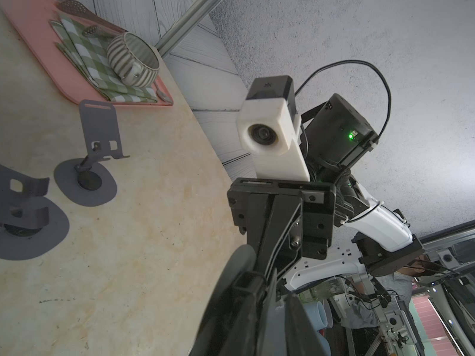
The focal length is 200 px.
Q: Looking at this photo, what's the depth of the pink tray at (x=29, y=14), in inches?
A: 14.3in
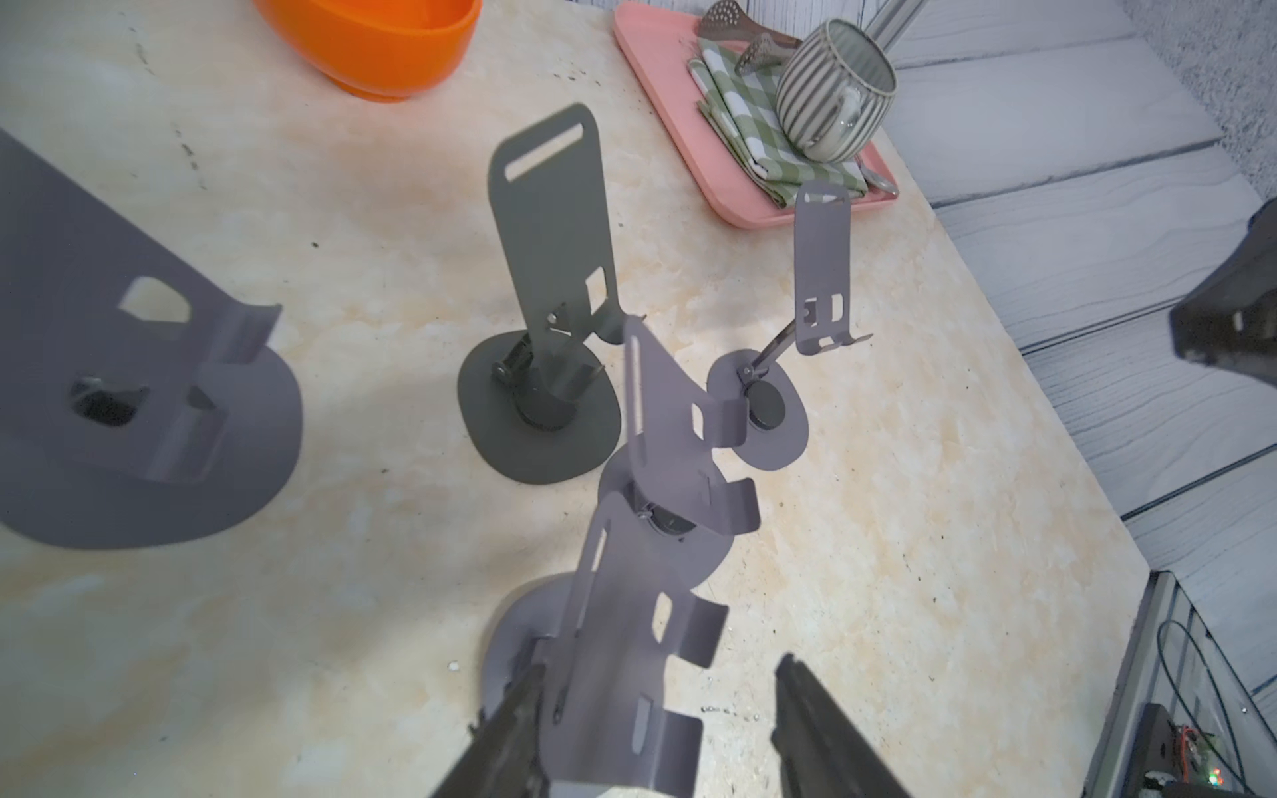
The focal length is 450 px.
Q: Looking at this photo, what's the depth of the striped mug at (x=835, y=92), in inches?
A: 14.7in
